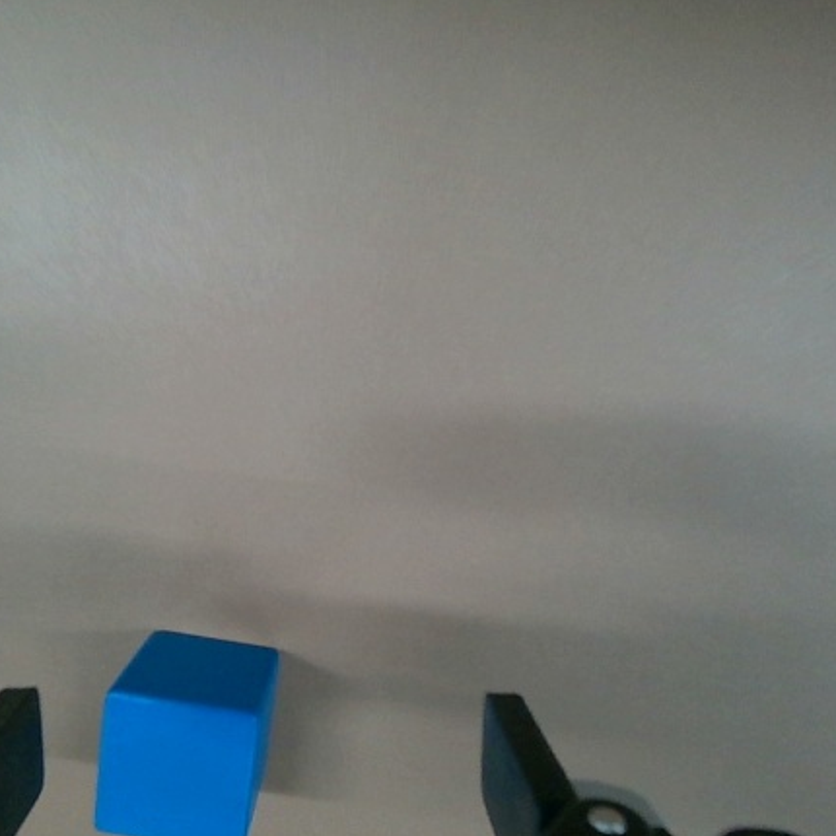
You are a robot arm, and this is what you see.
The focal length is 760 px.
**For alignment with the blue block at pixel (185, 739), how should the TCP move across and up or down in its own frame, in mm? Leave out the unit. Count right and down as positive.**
-29, 38

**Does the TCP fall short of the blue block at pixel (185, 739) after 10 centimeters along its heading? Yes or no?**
No.

